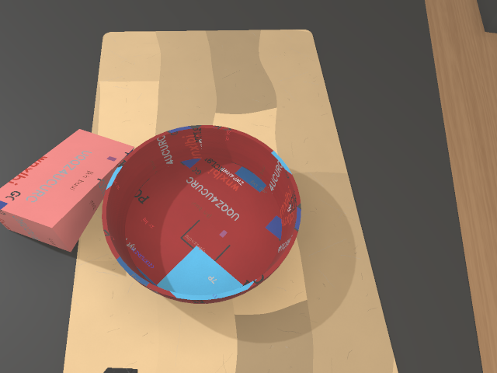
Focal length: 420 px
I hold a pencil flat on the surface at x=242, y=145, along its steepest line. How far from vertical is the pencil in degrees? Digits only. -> 10
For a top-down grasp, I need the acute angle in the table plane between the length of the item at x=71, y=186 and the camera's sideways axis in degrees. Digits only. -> 71
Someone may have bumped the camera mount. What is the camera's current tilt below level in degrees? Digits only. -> 59
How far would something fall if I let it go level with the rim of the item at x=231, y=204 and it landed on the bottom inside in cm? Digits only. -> 3.4
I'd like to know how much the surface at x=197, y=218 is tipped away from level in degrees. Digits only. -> 0
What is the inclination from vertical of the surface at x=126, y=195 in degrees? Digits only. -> 14
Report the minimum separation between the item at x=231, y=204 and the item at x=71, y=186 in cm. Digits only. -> 1.7
